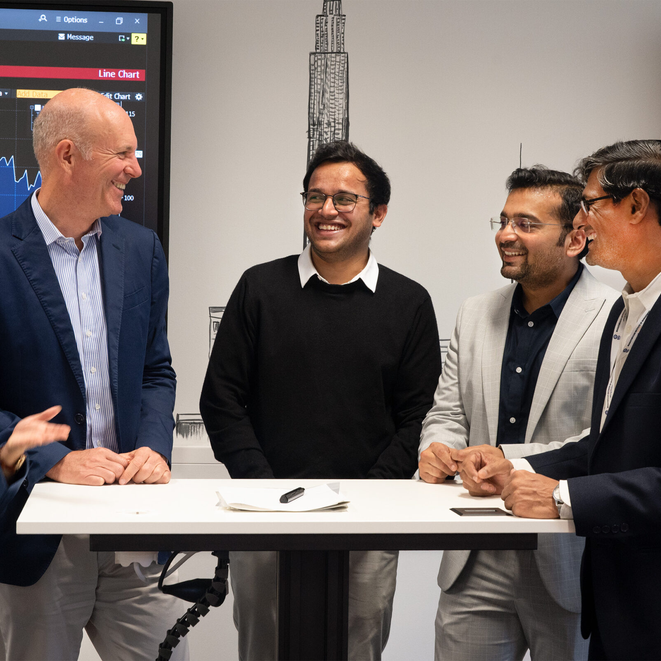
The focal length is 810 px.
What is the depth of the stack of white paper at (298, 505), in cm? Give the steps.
Opposite edges: (220, 501), (343, 496)
Actual size ≈ 27.3 cm
Size in the image = √((343 − 220)² + (501 − 496)²) = 123 px
Depth = focal length × actual size / size in the image = 810 × 27.3 / 123 = 179.8 cm
